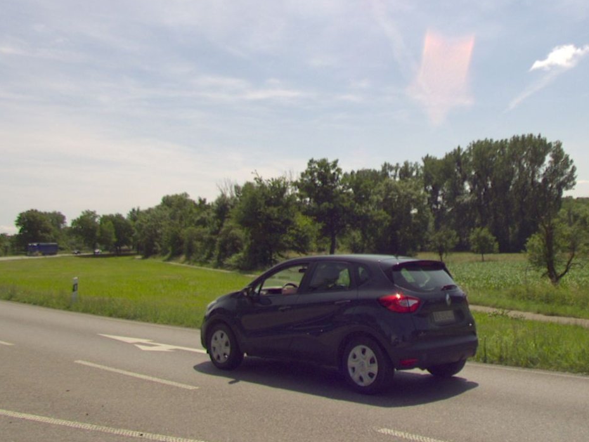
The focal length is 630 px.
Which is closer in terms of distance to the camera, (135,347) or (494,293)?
(494,293)

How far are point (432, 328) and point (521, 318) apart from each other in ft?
3.97

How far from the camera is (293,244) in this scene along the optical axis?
60055mm

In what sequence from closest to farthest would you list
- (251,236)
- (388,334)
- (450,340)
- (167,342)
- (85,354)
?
(450,340), (388,334), (85,354), (167,342), (251,236)

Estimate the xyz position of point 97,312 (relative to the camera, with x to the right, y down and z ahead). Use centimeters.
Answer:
(-589, 269, 1946)

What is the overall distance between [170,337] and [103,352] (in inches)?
95.0

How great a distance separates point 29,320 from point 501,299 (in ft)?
49.7

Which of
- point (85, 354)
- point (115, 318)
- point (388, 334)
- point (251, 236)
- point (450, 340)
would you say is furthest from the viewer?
point (251, 236)

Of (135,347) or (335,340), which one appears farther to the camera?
(135,347)

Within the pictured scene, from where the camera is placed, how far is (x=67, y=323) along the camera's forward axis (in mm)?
16693

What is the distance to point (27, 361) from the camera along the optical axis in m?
9.82

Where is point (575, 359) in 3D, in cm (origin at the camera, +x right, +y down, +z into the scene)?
(391, 187, 842)

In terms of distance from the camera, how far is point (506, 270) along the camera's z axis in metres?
69.1

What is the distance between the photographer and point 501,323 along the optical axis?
6386mm

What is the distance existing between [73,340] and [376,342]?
7891 mm

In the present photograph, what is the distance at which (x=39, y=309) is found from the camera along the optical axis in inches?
859

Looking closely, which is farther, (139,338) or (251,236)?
(251,236)

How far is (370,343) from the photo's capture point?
683cm

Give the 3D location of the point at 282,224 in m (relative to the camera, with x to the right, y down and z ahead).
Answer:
(-1.06, 0.37, 62.53)

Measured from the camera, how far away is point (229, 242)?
74.4 m

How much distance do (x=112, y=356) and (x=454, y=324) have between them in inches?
248

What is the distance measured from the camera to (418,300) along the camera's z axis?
6.51 m

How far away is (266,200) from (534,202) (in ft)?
125
